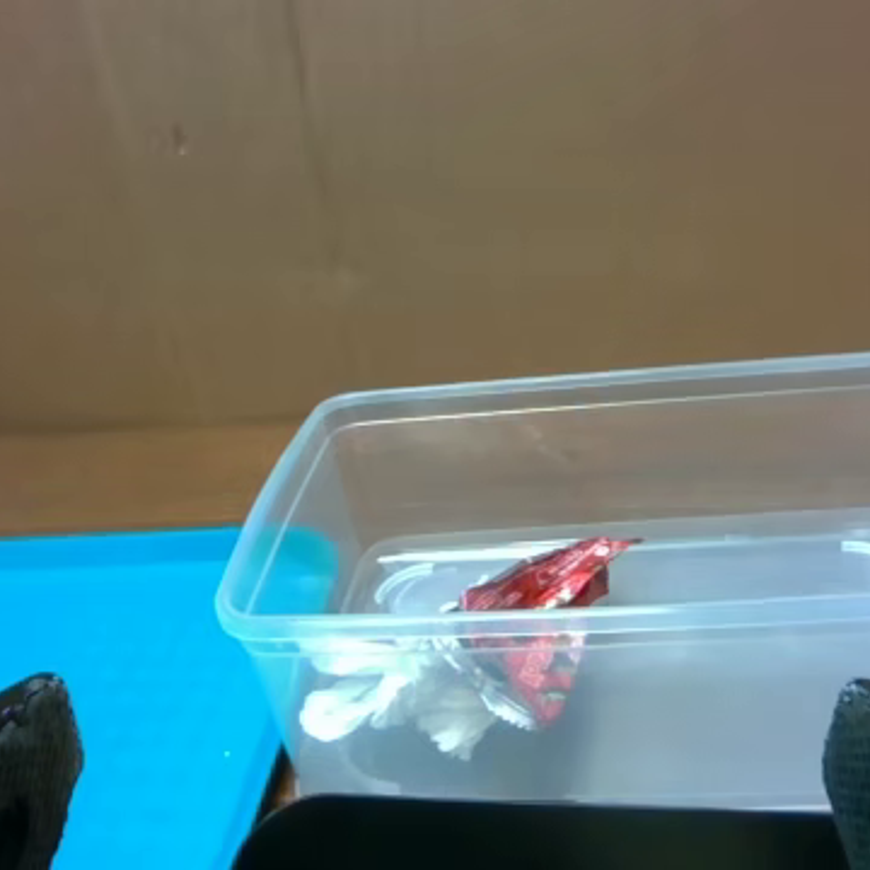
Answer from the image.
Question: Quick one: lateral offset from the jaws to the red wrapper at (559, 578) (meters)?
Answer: right 0.047 m

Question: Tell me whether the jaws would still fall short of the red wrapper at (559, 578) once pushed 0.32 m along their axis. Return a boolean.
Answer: false

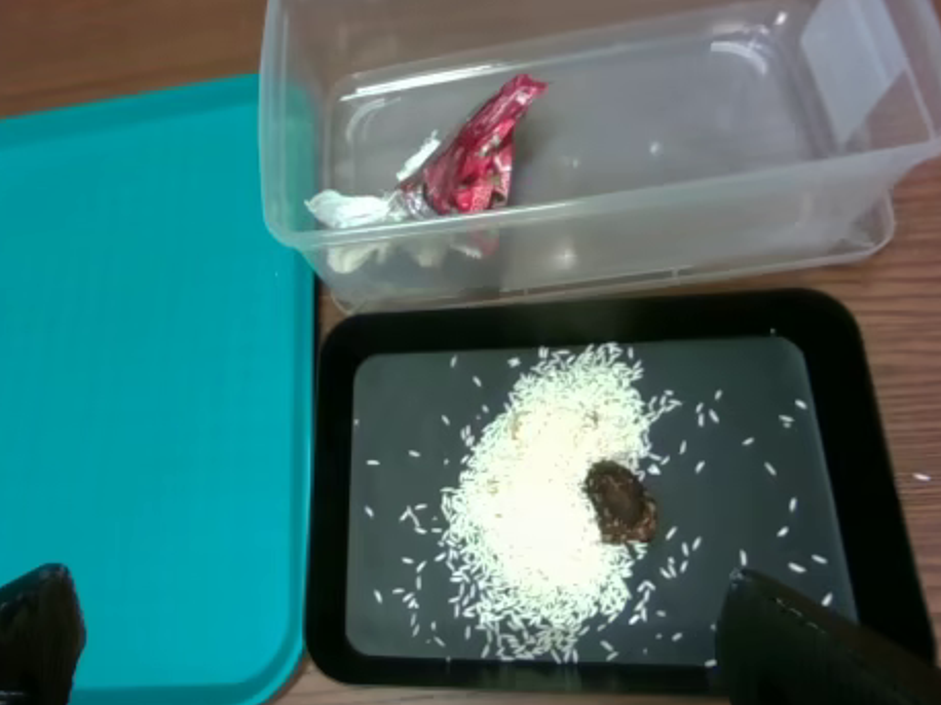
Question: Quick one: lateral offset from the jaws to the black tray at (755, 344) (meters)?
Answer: right 0.194 m

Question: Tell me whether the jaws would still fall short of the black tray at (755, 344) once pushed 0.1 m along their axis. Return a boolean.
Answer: true

